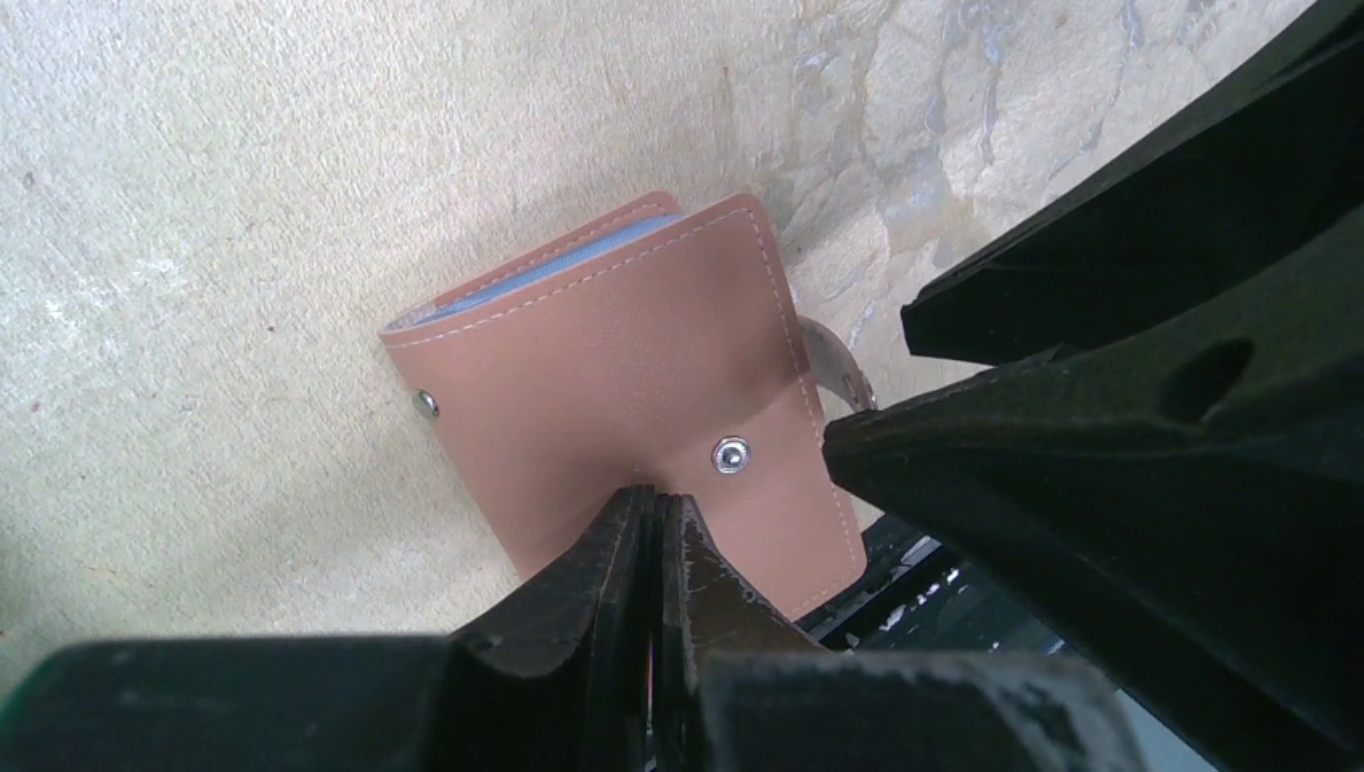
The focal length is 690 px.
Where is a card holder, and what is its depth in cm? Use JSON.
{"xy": [603, 369], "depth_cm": 13.7}
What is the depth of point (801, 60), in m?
0.166
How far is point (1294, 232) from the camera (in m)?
0.091
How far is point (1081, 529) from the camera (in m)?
0.091
